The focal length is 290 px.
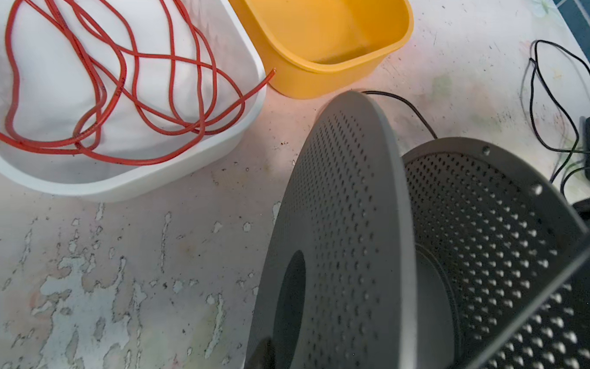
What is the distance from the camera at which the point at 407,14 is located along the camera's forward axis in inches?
11.13

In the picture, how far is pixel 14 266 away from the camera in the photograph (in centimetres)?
21.1

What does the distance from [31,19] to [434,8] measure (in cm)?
45.2

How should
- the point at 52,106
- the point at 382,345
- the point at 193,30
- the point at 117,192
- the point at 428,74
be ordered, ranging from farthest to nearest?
the point at 428,74 > the point at 193,30 > the point at 52,106 > the point at 117,192 > the point at 382,345

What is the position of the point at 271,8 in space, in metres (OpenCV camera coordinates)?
(-0.024, -0.180, 0.321)

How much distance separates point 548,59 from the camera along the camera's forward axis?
1.458 ft

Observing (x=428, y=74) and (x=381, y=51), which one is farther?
(x=428, y=74)

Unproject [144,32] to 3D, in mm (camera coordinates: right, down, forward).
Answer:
(-134, -129, 277)

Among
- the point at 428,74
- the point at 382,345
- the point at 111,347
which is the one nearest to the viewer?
the point at 382,345

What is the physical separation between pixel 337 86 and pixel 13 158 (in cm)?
24.5

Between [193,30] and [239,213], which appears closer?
[239,213]

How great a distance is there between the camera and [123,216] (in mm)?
233

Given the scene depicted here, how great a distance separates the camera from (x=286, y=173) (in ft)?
0.90

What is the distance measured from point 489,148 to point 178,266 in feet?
0.71

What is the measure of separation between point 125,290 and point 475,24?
20.91 inches

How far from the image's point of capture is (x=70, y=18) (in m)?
0.26

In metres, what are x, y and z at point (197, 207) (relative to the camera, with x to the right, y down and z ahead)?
(-0.077, 0.018, 0.247)

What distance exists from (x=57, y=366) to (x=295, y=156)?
0.21 metres

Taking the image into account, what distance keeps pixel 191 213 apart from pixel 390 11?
27.4cm

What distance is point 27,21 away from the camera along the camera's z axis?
10.01 inches

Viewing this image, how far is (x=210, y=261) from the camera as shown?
23.8 centimetres

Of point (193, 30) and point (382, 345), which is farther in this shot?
point (193, 30)

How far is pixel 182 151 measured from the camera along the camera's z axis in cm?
18.5
